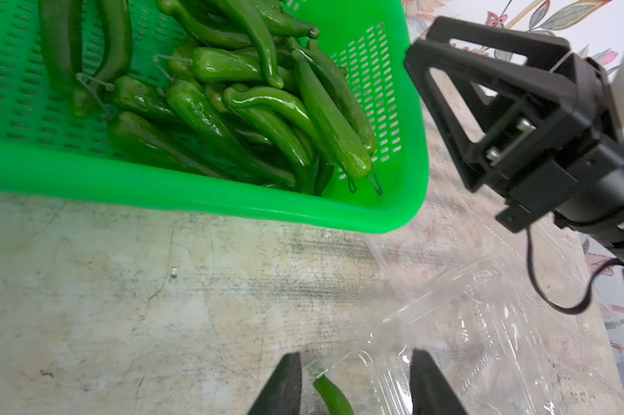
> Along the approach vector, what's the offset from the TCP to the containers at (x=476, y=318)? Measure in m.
0.222 m
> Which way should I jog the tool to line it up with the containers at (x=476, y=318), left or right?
right
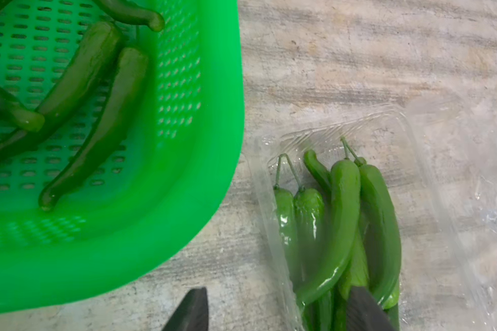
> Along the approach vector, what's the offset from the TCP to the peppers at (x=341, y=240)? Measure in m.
0.089 m
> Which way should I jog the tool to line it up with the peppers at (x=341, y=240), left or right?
right
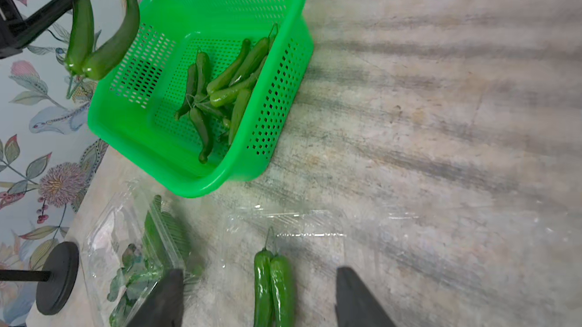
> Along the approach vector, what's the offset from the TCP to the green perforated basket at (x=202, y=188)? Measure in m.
0.155 m
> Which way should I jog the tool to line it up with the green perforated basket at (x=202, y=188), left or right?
left
